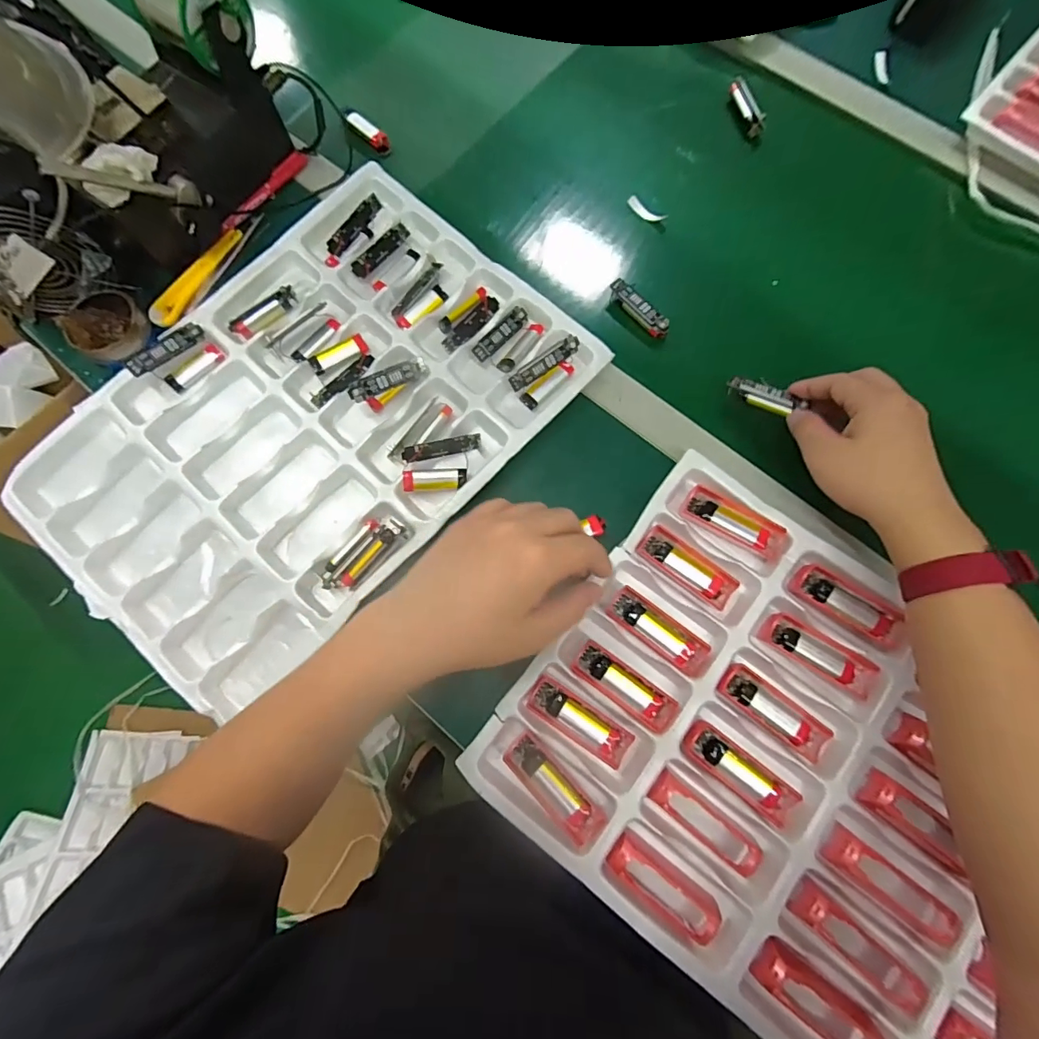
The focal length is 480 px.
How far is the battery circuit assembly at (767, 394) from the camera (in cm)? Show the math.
Edge pixels: (729, 382), (805, 408)
Physical size parallel to the image plane ≈ 7.0 cm
Size in pixels = √((805 − 729)² + (408 − 382)²) = 80 px
Distance = focal length × physical size ÷ size in pixels = 480 × 7.0 ÷ 80 = 42.0 cm
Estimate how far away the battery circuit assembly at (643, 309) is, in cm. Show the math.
Edge pixels: (610, 284), (667, 334)
Physical size parallel to the image plane ≈ 7.1 cm
Size in pixels = √((667 − 610)² + (334 − 284)²) = 76 px
Distance = focal length × physical size ÷ size in pixels = 480 × 7.1 ÷ 76 = 44.8 cm
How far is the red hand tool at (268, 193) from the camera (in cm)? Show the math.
Edge pixels: (305, 152), (227, 231)
Physical size parallel to the image plane ≈ 11.5 cm
Size in pixels = √((305 − 227)² + (231 − 152)²) = 111 px
Distance = focal length × physical size ÷ size in pixels = 480 × 11.5 ÷ 111 = 49.7 cm
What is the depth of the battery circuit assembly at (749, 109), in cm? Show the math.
Edge pixels: (735, 78), (759, 136)
Physical size parallel to the image plane ≈ 6.7 cm
Size in pixels = √((759 − 735)² + (136 − 78)²) = 63 px
Distance = focal length × physical size ÷ size in pixels = 480 × 6.7 ÷ 63 = 51.0 cm
